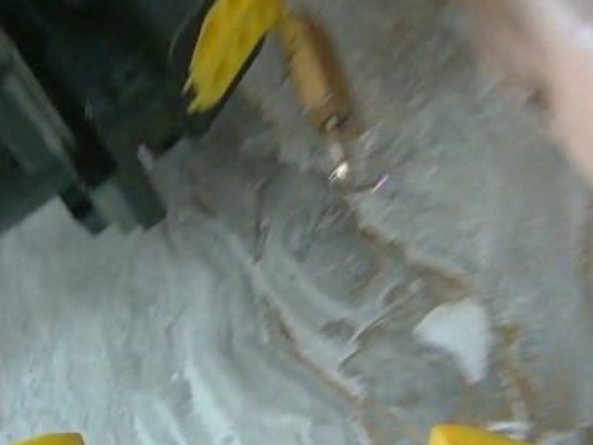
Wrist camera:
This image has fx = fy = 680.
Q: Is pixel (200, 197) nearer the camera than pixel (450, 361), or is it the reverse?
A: pixel (450, 361)
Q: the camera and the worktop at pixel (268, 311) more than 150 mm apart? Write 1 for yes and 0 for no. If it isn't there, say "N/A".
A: 1
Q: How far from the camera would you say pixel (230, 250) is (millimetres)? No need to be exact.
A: 218 mm
